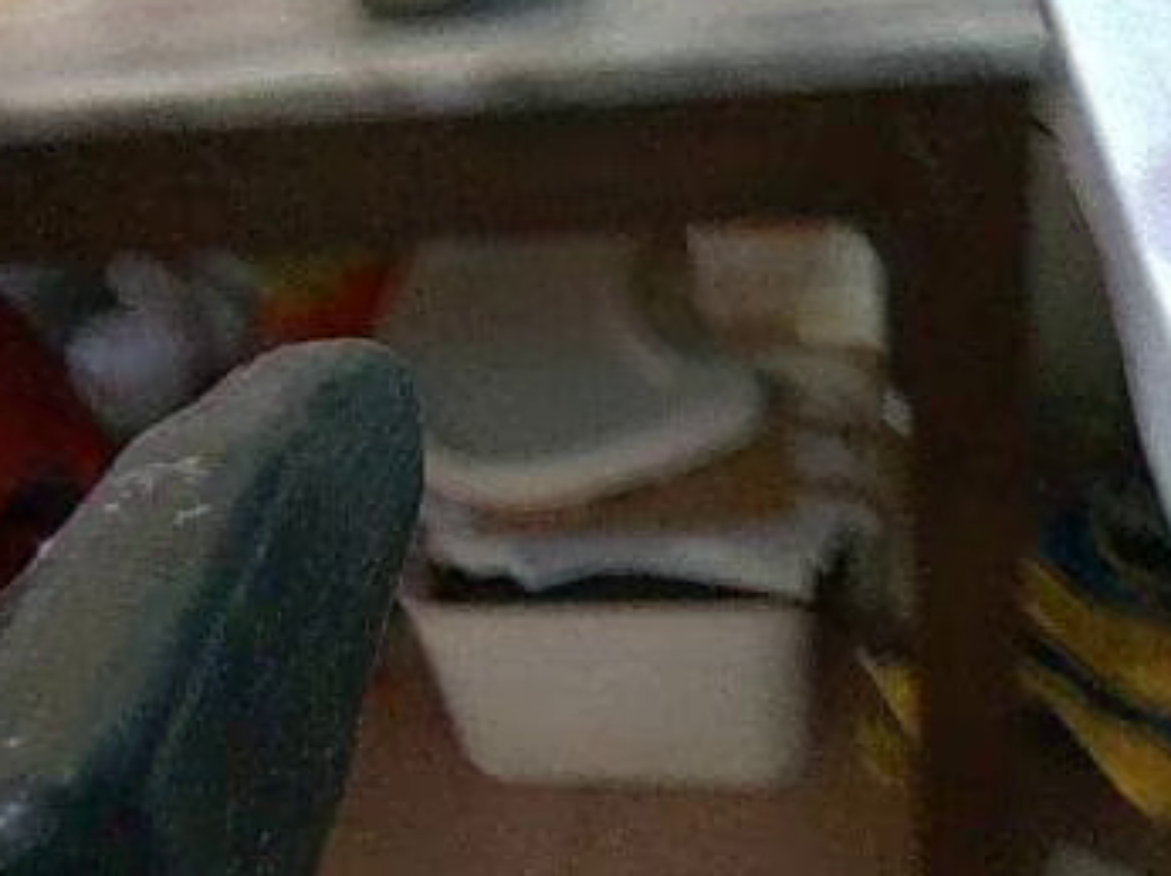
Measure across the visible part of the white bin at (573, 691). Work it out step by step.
Actual size ≈ 27.9 cm
Edges: (440, 690), (809, 694)
Apparent size = √((809 − 440)² + (694 − 690)²) = 369 px
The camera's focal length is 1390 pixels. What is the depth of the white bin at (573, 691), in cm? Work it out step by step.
Depth = focal length × actual size / apparent size = 1390 × 27.9 / 369 = 105.1 cm
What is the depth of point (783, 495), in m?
0.99
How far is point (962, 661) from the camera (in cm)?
76.5
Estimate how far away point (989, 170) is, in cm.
58.2
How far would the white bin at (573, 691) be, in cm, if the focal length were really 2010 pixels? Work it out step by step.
Depth = focal length × actual size / apparent size = 2010 × 27.9 / 369 = 152.0 cm
